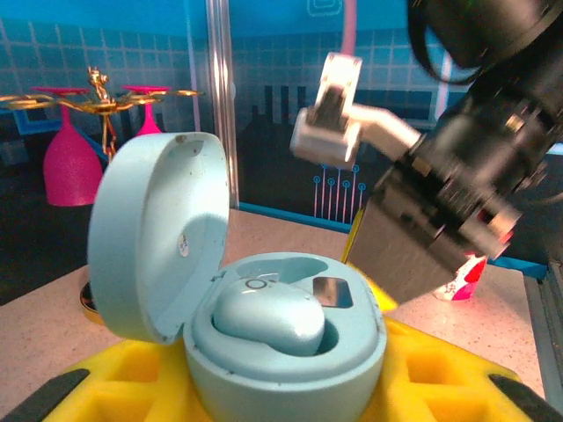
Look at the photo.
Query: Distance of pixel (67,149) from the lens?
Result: Close to 0.495 metres.
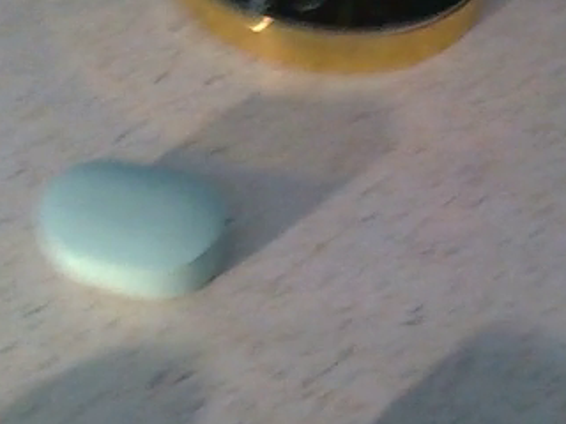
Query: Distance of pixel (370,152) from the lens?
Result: Close to 0.279 metres.
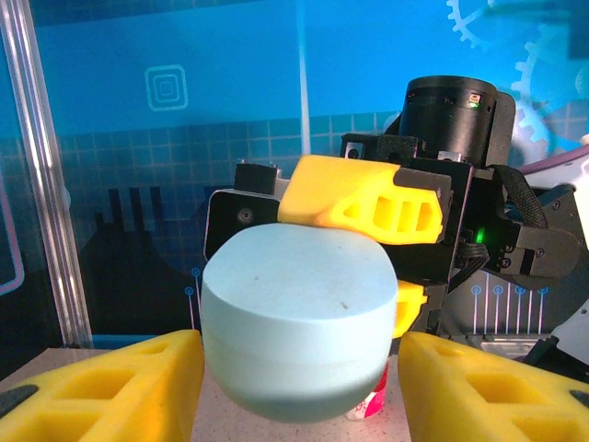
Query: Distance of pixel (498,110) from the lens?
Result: Close to 0.228 metres.
